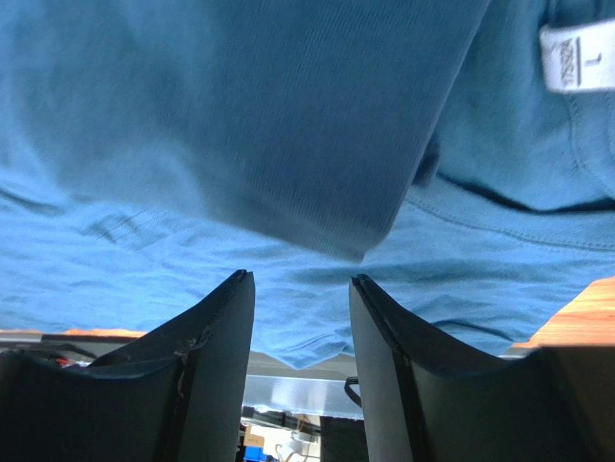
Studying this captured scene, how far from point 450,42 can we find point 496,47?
0.01m

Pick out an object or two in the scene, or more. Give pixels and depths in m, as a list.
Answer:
- white neck label (592, 52): 0.098 m

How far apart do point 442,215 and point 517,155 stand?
0.04 m

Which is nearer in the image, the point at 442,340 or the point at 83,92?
the point at 442,340

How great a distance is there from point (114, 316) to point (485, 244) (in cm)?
34.0

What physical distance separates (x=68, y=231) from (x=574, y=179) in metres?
0.24

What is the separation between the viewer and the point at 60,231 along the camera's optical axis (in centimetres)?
22.4

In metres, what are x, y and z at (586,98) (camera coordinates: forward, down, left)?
(0.110, -0.035, -0.074)

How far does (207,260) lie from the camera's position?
22.7 cm

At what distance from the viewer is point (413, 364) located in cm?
6.5

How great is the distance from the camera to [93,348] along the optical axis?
1.775 feet

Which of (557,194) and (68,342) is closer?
(557,194)

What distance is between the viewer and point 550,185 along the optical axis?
0.452 ft

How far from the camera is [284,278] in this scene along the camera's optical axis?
23.3 centimetres

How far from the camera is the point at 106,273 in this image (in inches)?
10.75

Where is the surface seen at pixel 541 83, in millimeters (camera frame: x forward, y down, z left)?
(107, -38, -61)

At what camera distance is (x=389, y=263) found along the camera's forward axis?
0.20 meters
